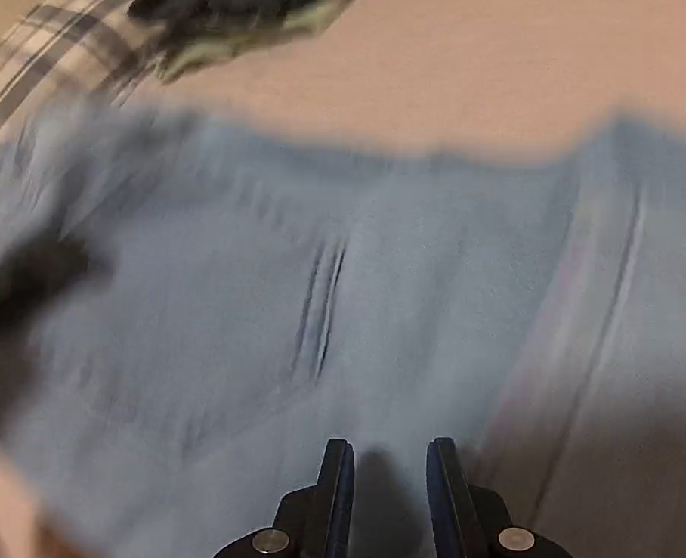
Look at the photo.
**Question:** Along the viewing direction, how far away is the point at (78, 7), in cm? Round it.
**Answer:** Around 45 centimeters

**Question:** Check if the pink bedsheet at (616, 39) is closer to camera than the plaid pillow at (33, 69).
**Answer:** Yes

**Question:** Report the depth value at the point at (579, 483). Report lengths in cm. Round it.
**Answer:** Around 11 centimeters

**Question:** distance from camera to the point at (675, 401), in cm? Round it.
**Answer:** Around 11 centimeters

